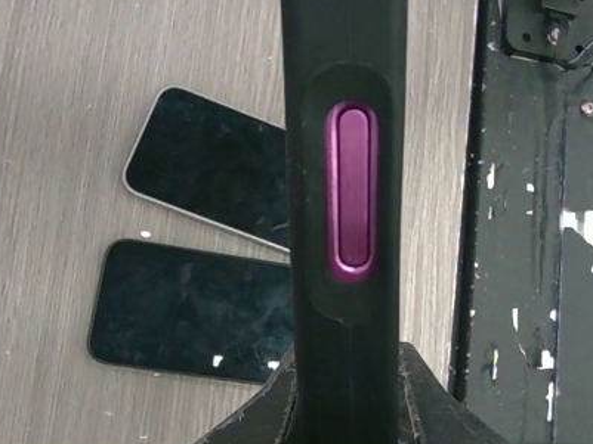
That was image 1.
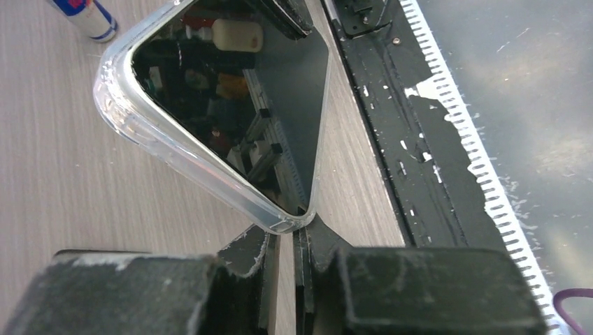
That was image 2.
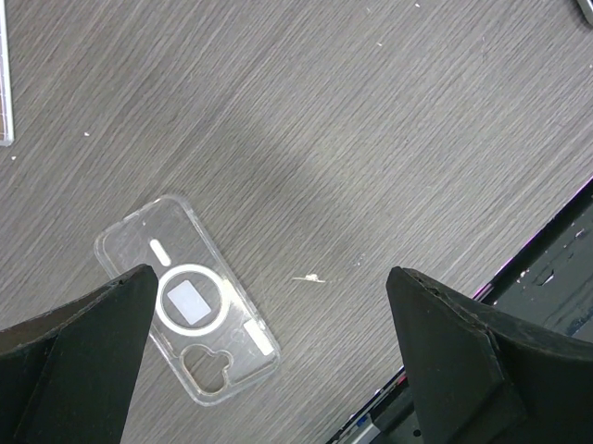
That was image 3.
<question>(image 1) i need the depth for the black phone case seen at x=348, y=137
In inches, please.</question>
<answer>Approximately 2.5 inches</answer>
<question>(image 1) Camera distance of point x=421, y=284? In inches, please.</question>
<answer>Approximately 15.5 inches</answer>
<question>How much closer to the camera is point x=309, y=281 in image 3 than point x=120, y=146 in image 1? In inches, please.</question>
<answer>3.8 inches</answer>
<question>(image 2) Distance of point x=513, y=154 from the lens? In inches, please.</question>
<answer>Approximately 15.3 inches</answer>
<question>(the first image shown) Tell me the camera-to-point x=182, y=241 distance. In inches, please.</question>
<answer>Approximately 15.0 inches</answer>
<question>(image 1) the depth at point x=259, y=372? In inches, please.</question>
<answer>Approximately 14.4 inches</answer>
